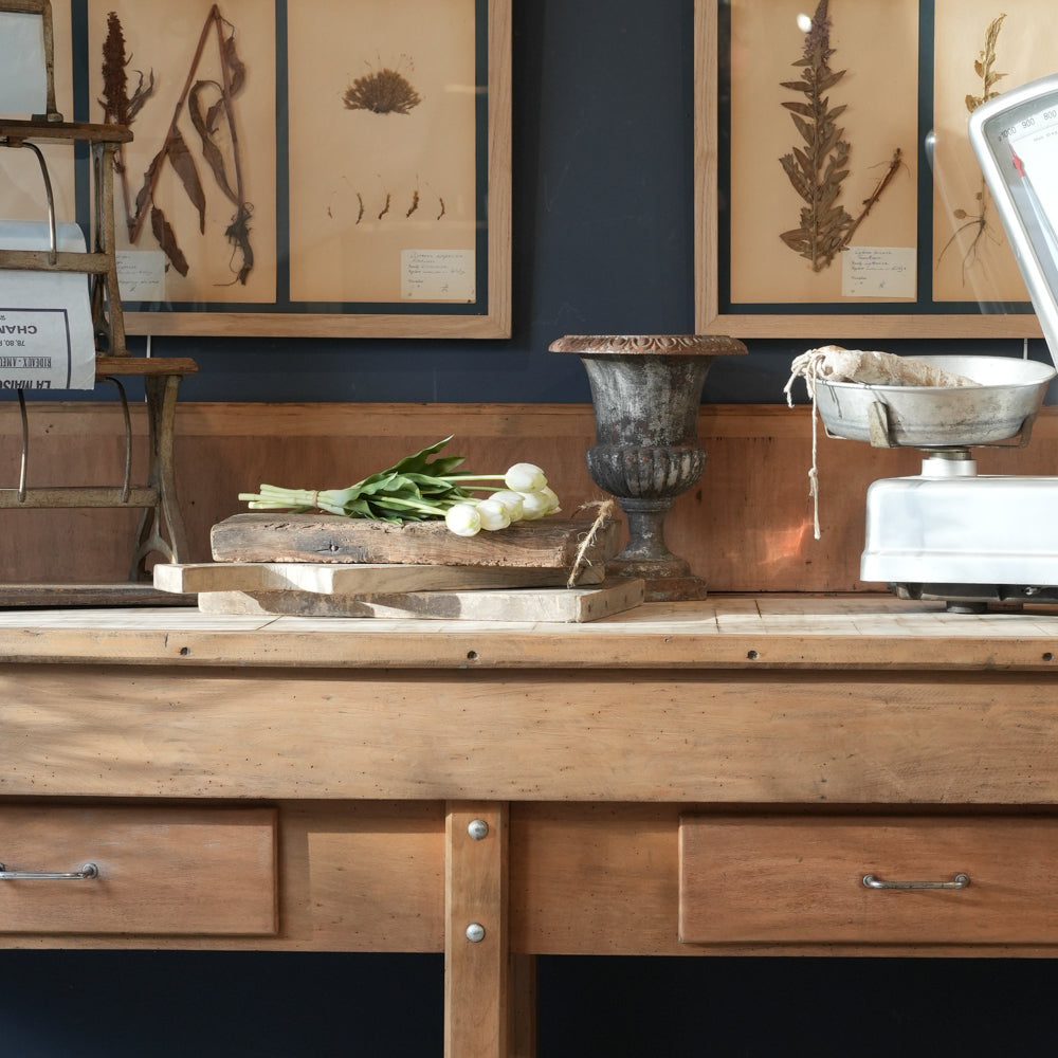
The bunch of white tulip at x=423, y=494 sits 2.1 m from the camera.
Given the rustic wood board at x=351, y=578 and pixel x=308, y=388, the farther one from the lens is pixel x=308, y=388.
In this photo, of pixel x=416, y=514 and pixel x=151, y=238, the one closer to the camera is pixel x=416, y=514.
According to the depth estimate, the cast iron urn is 2.2 m from the camera.
